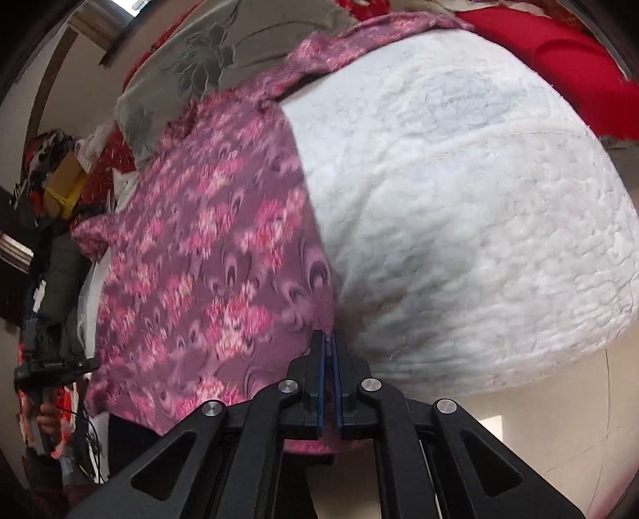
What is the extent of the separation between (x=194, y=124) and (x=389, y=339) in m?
0.51

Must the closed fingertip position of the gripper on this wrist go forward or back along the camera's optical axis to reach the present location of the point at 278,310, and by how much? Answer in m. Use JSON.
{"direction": "forward", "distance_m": 0.036}

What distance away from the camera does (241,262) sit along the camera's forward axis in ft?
0.63

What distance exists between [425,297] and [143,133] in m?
0.70

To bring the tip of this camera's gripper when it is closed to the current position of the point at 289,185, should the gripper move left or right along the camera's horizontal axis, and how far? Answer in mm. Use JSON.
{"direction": "left", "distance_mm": 30}

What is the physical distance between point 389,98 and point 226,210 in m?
0.19

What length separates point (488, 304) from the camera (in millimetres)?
115

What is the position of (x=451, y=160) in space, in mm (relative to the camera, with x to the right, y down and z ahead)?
(85, -75, 135)

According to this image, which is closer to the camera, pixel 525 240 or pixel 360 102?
pixel 525 240

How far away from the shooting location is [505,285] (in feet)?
0.37

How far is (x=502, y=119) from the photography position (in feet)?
0.40

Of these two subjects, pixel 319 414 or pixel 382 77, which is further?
pixel 382 77

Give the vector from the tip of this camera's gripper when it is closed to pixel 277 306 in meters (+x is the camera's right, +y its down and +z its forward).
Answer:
(-0.033, -0.014, 0.037)

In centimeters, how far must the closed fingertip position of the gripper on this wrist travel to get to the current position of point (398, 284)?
5.4

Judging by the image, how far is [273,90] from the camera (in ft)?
0.88

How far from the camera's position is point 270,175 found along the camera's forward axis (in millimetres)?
209

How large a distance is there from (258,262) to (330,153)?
104 mm

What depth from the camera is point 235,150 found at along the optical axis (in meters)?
0.26

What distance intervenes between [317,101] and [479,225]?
213 mm

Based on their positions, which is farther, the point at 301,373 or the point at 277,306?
the point at 277,306

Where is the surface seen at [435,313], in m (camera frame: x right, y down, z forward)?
(0.064, 0.023, 0.130)

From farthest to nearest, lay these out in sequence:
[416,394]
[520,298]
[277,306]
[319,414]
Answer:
[277,306]
[416,394]
[520,298]
[319,414]

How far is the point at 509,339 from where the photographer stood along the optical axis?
105mm

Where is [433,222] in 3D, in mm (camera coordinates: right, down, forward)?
(65, -30, 135)

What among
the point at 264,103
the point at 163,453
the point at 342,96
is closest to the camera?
the point at 163,453

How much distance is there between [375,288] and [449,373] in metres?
0.07

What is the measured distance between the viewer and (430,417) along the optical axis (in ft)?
0.21
